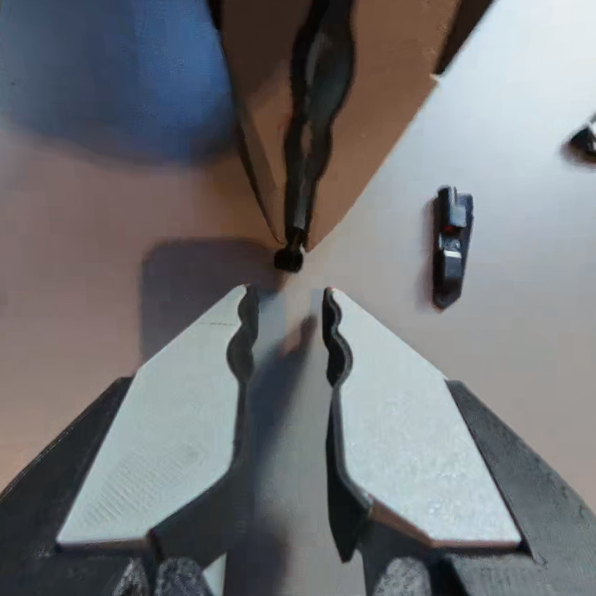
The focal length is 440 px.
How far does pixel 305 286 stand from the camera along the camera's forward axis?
16.0 cm

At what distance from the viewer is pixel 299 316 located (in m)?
0.157

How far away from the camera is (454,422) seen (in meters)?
0.083

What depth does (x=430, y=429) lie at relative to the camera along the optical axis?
8.1cm

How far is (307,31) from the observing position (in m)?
0.126

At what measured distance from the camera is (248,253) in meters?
0.160

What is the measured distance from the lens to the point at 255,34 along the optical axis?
124 millimetres

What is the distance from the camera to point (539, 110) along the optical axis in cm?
19.6
